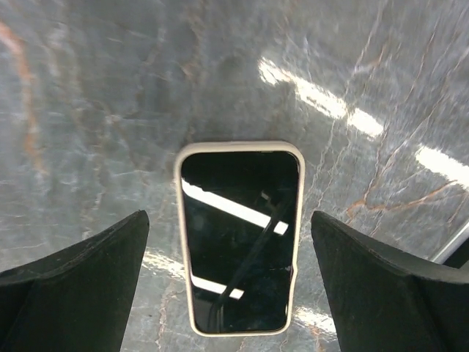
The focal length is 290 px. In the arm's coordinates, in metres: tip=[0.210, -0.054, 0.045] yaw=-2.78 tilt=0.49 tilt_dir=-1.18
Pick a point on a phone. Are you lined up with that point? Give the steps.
Phone: pixel (239, 188)
Spot straight below the gripper: (230, 194)
Error right in the picture ~ 0.006 m
Error up in the picture ~ 0.003 m
Picture right, in the arm's axes = (cos(yaw), sin(yaw)) = (cos(-2.78), sin(-2.78)) = (-0.935, -0.354)
Picture up, in the arm's axes = (-sin(yaw), cos(yaw)) = (0.354, -0.935)
Move = error right * picture right + error up * picture up = 0.006 * (-0.935, -0.354) + 0.003 * (0.354, -0.935) = (-0.005, -0.005) m
New position = tip + move = (0.210, -0.054) + (-0.005, -0.005) = (0.205, -0.059) m
Length of the move = sqrt((-0.005)**2 + (-0.005)**2) = 0.007 m
Lined up (within 0.02 m)? 0.007 < 0.02, so yes
